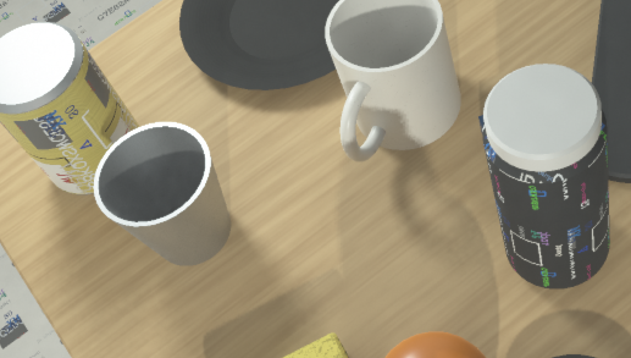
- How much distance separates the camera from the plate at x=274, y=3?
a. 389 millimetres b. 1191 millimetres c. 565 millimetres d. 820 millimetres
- d
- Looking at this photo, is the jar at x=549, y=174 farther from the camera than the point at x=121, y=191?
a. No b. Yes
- a
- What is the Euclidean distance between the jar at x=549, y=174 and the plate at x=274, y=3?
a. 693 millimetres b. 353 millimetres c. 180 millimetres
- b
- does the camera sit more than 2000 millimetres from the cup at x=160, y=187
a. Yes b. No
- b
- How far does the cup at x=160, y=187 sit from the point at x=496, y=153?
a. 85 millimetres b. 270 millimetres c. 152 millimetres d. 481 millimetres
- b
